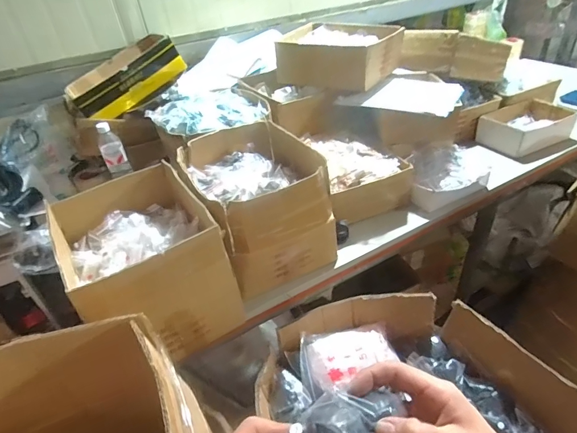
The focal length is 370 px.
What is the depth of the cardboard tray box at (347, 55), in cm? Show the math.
Endpoints: (275, 52), (400, 58)
True span ≈ 40.3 cm
Span in the image = √((400 − 275)² + (58 − 52)²) = 125 px
Depth = focal length × true span ÷ span in the image = 370 × 40.3 ÷ 125 = 119.3 cm
